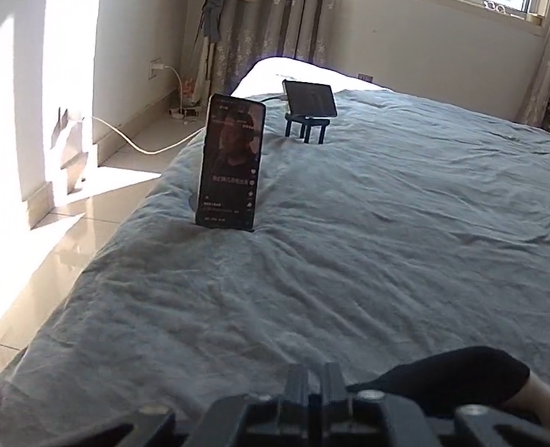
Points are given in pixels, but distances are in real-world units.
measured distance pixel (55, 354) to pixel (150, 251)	18.2 cm
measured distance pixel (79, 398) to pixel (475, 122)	158.6 cm
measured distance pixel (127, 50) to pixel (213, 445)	207.9 cm
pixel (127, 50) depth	189.8 cm
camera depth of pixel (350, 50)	261.3 cm
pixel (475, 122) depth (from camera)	155.2 cm
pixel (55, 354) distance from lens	32.6 cm
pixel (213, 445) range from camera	7.7 cm
